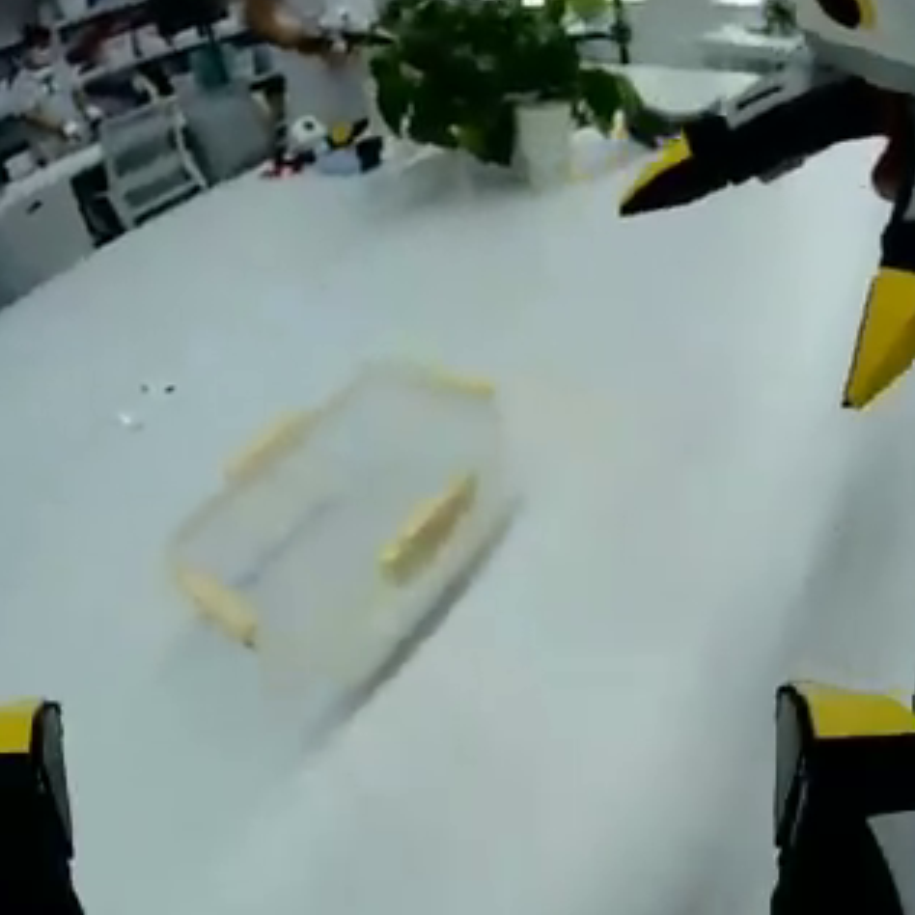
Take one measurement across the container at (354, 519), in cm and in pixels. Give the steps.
Actual size ≈ 14.2 cm
Edges: (274, 429), (450, 605)
Apparent size = √((450 − 274)² + (605 − 429)²) = 249 px
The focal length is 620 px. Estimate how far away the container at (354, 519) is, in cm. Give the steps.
Distance from the camera = focal length × actual size / apparent size = 620 × 14.2 / 249 = 35.4 cm
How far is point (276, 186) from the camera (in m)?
1.036
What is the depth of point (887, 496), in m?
0.295
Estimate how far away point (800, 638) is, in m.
0.246
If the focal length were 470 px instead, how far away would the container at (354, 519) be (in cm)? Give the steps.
Distance from the camera = focal length × actual size / apparent size = 470 × 14.2 / 249 = 26.8 cm
